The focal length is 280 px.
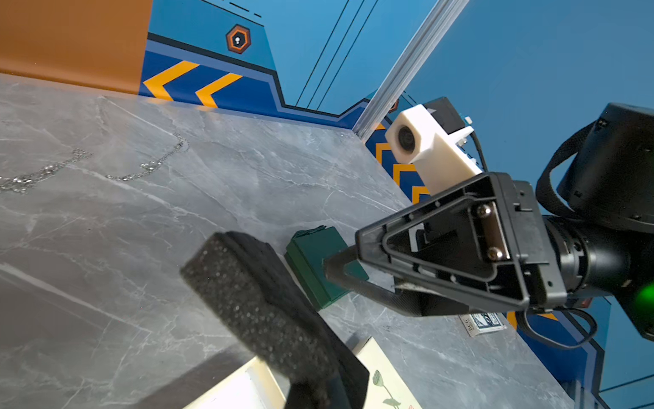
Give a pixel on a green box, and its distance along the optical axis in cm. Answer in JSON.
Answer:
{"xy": [312, 262], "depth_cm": 34.5}

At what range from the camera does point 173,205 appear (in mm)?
332

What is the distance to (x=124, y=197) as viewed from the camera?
0.303 m

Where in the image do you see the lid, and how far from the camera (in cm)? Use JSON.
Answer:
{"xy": [391, 398], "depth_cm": 30.3}

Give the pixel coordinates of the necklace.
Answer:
(56, 167)

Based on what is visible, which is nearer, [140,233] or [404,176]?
[140,233]

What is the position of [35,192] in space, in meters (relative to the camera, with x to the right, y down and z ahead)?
(-0.273, -0.010, 0.257)

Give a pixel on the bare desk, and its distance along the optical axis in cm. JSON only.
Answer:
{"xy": [51, 275], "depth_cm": 22.5}

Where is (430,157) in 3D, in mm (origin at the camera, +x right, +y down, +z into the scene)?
(78, -33, 219)

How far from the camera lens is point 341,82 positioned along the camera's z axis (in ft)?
2.308

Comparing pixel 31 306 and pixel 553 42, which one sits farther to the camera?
pixel 553 42

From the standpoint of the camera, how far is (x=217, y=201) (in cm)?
37.4

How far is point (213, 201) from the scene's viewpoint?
0.369 m

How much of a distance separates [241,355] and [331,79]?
23.08 inches

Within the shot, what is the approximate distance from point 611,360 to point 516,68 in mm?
574

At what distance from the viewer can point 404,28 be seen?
0.694 m

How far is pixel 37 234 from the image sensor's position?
237mm

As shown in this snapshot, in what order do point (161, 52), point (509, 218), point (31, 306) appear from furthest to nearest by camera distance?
1. point (161, 52)
2. point (31, 306)
3. point (509, 218)

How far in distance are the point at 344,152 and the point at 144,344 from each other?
541 millimetres

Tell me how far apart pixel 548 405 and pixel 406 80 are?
70.6 centimetres

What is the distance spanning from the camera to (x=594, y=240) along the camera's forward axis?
0.190 meters
